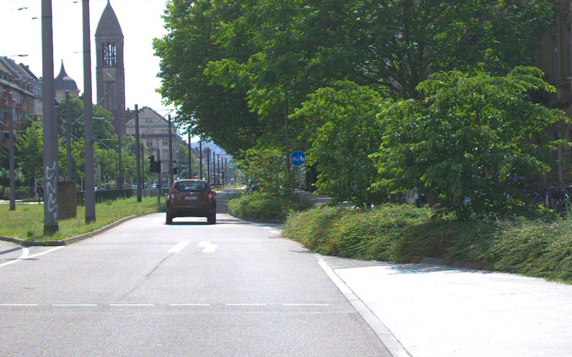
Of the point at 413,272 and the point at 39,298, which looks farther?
the point at 413,272

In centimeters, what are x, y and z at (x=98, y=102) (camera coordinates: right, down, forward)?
(-613, -247, 4430)

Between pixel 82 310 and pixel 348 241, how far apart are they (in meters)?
12.1

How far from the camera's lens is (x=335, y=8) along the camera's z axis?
55.7 meters

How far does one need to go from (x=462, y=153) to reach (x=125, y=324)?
10674 millimetres

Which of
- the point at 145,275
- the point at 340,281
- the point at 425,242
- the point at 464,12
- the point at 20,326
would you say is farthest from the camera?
the point at 464,12

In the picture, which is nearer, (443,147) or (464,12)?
(443,147)

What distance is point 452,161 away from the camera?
23.4 m

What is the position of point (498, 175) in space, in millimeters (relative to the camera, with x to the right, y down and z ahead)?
(3694, -46, 23712)

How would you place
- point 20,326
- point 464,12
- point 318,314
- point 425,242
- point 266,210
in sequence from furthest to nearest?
point 464,12, point 266,210, point 425,242, point 318,314, point 20,326

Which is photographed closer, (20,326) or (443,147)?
(20,326)

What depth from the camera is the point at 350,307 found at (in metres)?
15.8

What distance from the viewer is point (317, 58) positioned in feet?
171

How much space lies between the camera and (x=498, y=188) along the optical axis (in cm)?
2316

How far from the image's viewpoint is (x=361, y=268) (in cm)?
2300

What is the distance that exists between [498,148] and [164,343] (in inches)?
481

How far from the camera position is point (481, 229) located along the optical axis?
2228 centimetres

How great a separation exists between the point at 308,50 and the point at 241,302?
1608 inches

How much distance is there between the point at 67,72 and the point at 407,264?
570 inches

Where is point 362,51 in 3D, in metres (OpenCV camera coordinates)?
(2.87, -4.76, 51.18)

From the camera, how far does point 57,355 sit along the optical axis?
11371 mm

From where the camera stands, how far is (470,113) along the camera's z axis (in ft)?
81.8

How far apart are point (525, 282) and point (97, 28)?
28.7m
